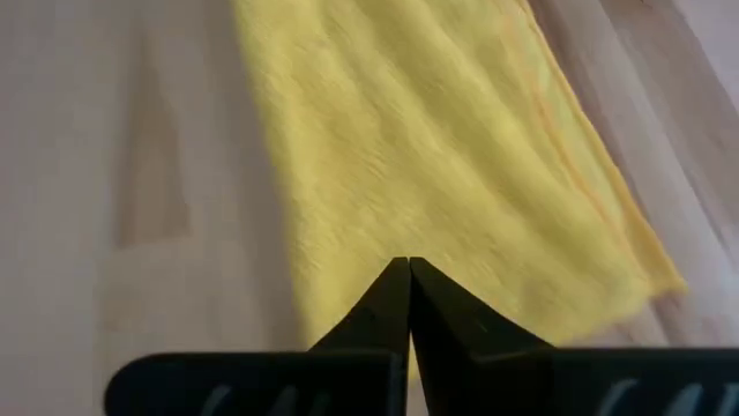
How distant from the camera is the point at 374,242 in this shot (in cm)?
15.4

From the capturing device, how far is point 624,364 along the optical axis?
0.112 feet

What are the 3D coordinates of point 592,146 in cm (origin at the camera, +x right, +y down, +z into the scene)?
(10.2, -2.9, 17.4)

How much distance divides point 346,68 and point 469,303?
134 mm

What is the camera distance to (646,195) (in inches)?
6.67

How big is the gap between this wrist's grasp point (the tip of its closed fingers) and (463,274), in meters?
0.052

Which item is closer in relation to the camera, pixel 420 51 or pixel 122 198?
pixel 122 198

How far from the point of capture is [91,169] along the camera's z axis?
0.153 m

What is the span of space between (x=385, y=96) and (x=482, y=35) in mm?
60

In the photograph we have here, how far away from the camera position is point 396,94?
17.3 cm

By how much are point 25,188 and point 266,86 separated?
105 mm

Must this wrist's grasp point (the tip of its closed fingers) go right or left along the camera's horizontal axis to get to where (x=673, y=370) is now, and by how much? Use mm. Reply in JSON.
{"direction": "right", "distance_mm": 17}

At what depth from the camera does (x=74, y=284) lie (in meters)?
0.141

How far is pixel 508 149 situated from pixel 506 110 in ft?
0.066

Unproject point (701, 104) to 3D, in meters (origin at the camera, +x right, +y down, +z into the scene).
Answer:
(0.163, -0.052, 0.185)

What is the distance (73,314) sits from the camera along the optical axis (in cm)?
13.8

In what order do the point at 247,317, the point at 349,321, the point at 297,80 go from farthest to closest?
the point at 297,80, the point at 247,317, the point at 349,321

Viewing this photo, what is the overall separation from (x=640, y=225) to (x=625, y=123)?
0.051 m

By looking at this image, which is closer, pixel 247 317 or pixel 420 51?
pixel 247 317

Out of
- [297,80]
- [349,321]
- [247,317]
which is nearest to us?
[349,321]

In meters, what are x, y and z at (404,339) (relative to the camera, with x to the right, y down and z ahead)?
(0.005, 0.021, 0.061)

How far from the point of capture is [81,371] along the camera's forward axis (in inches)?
5.24

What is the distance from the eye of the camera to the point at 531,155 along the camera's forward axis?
0.170 metres

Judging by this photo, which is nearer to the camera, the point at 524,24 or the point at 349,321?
the point at 349,321

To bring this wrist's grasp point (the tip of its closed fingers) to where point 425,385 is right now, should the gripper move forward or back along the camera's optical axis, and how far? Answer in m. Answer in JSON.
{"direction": "back", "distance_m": 0.025}

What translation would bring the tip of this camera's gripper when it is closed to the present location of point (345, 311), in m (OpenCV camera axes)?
(-0.022, 0.022, 0.037)

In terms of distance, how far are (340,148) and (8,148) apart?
0.446 feet
